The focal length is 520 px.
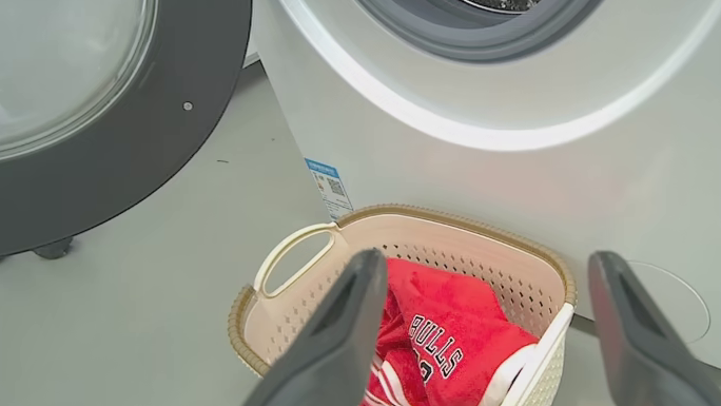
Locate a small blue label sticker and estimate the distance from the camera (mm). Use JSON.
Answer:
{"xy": [333, 185], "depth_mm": 699}

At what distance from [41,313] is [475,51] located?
2.400 ft

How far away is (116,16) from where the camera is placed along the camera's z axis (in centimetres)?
46.1

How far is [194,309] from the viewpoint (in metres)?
0.748

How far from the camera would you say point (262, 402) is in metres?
0.081

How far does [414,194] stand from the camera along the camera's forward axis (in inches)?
22.60

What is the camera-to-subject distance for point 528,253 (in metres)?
0.457

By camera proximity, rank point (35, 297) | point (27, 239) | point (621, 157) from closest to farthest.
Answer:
point (621, 157) → point (27, 239) → point (35, 297)

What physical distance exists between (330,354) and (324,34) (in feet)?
1.601

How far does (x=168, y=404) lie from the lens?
0.613 m

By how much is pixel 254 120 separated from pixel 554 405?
93.8 cm

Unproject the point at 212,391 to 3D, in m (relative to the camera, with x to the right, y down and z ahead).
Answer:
(-0.169, 0.216, 0.612)

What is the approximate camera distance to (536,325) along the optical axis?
0.464 meters

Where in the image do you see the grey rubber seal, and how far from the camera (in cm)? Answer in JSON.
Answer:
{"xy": [424, 19], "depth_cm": 45.4}

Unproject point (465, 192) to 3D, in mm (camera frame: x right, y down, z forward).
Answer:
(102, -11, 512)

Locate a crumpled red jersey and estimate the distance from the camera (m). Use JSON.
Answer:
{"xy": [446, 334], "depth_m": 0.434}

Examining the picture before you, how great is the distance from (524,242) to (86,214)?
387 mm

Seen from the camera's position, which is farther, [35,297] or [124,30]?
[35,297]

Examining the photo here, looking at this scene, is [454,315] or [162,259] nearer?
[454,315]

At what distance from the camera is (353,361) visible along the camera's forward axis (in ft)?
0.304
